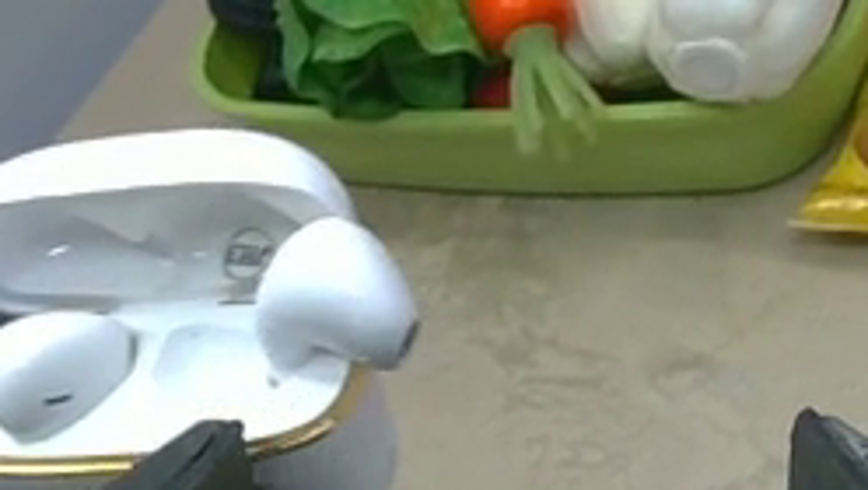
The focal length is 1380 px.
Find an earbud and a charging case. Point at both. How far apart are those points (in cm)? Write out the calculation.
Earbud: pixel (330, 295), depth: about 14.9 cm
Charging case: pixel (152, 232), depth: about 16.3 cm
Difference across the image: about 2.4 cm
Depth difference = 16.3 - 14.9 = 1.4 cm
Straight-line distance = sqrt(difference across the image^2 + depth difference^2) = sqrt(2.4^2 + 1.4^2) = 2.8 cm
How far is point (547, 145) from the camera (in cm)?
57.2
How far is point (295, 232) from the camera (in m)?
0.161
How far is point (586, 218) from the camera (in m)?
0.659
